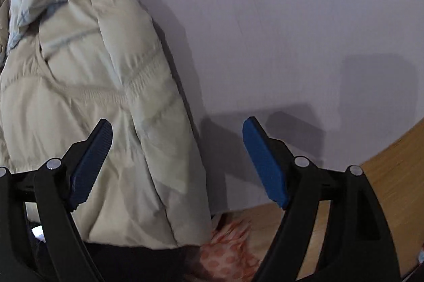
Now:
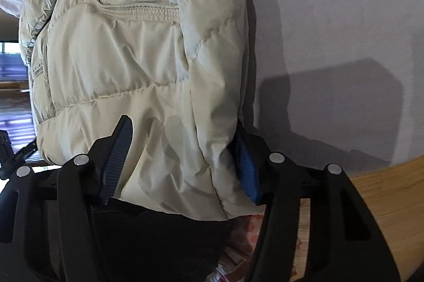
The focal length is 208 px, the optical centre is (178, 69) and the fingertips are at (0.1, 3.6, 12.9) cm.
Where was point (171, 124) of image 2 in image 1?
[127, 179]
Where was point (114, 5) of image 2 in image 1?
[69, 86]
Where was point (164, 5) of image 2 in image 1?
[112, 92]
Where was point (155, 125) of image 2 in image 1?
[112, 181]
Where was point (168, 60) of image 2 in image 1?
[119, 133]
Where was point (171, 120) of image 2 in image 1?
[127, 177]
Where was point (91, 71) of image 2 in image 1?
[52, 140]
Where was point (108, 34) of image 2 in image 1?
[65, 110]
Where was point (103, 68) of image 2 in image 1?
[63, 139]
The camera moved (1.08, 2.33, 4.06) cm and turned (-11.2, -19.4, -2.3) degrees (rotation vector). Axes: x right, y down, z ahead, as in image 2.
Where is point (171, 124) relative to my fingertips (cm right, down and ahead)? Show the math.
Match in image 1: (127, 179)
Lens distortion: too large to triangulate
Depth ≈ 11.4 cm
Right of the camera = (x - centre x) * depth / focal length = (171 - 178) * 11.4 / 208 = -0.4 cm
Down from the camera = (y - centre y) * depth / focal length = (124 - 69) * 11.4 / 208 = 3.0 cm
From the fingertips = (right, down, depth) - fingertips = (-0.4, 3.0, 11.4) - (0.1, 3.6, 12.9) = (-0.5, -0.6, -1.5) cm
Between the fingers? yes
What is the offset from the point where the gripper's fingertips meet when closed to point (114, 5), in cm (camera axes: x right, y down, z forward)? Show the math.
Match in image 1: (69, 86)
Lens distortion: too large to triangulate
Depth ≈ 14.4 cm
Right of the camera ≈ -4.7 cm
Down from the camera ≈ -4.7 cm
From the fingertips = (right, down, depth) - fingertips = (-4.7, -4.7, 14.4) - (0.1, 3.6, 12.9) = (-4.8, -8.3, 1.5) cm
Between the fingers? no
